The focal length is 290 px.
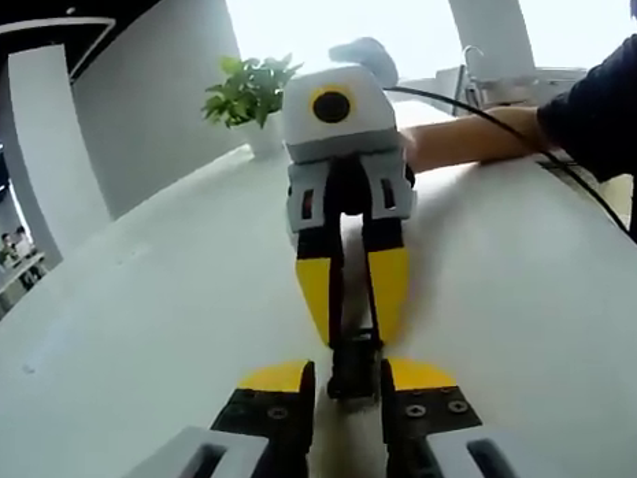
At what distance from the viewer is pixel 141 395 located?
0.511 feet

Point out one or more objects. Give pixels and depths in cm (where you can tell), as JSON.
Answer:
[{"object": "round table", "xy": [133, 334], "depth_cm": 22.6}, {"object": "potted plant", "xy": [245, 95], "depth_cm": 78.8}, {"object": "black cable", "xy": [548, 156]}, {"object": "buckle", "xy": [354, 370], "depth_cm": 12.4}, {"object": "black sleeve", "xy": [599, 108]}]

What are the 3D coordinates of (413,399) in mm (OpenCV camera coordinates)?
(28, 49, 75)

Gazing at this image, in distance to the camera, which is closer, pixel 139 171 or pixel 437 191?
pixel 437 191

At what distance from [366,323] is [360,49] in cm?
17.7

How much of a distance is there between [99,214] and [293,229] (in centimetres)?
278.4

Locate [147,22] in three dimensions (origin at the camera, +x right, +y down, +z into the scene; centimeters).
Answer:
(-164.3, -195.5, 177.2)

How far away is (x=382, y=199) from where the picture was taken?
0.174 meters

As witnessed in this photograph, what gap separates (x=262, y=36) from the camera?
6.176 feet

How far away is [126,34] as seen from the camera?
1.836 m

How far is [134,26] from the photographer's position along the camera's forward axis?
5.881ft

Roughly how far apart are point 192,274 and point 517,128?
1.391ft

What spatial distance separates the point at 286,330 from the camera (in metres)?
0.184

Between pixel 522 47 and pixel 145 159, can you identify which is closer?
pixel 522 47

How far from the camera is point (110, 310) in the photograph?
0.282m

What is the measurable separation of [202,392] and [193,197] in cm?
63.1

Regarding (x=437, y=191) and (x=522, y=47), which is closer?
(x=437, y=191)

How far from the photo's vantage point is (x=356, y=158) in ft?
0.638
